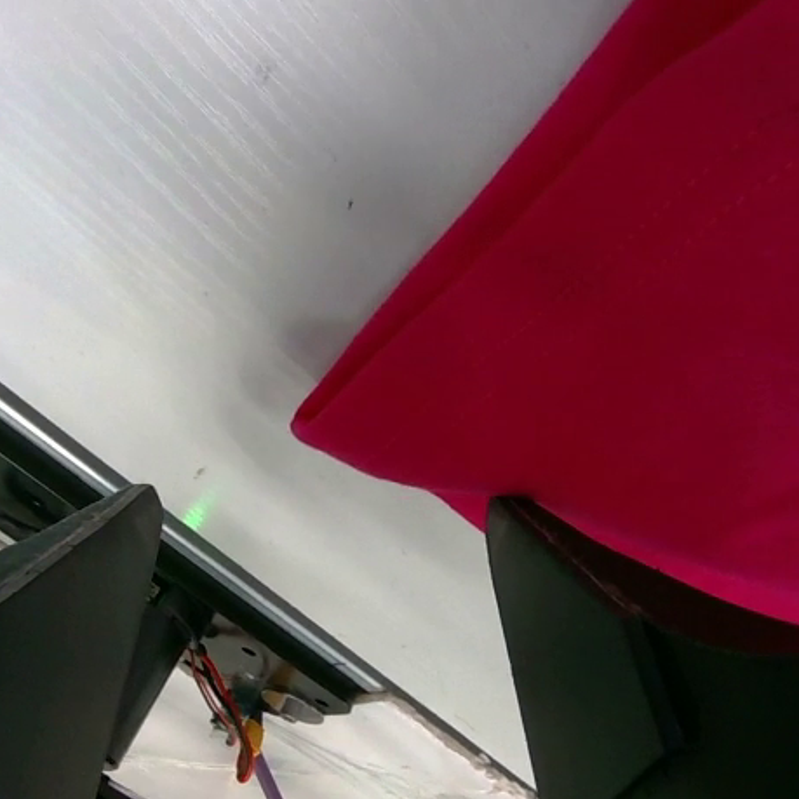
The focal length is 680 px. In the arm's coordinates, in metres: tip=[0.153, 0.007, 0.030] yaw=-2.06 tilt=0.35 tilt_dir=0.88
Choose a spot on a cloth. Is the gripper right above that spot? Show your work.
Cloth: pixel (653, 338)
Where the gripper would land: (344, 452)
Gap right in the picture ≈ 0.054 m
Gap up in the picture ≈ 0.048 m
Picture right, in the arm's axes = (cos(yaw), sin(yaw)) = (cos(-2.06), sin(-2.06)) = (-0.470, -0.883)
Picture up, in the arm's axes = (-sin(yaw), cos(yaw)) = (0.883, -0.470)
Move = gap right × picture right + gap up × picture up = 0.054 × (-0.470, -0.883) + 0.048 × (0.883, -0.470) = (0.017, -0.070) m
Goal = tip + move = (0.153, 0.007) + (0.017, -0.070) = (0.170, -0.063) m
Distance to move = √(0.017² + (-0.070)²) = 0.072 m
Lined up (within 0.02 m)? 0.072 ≥ 0.02, so no
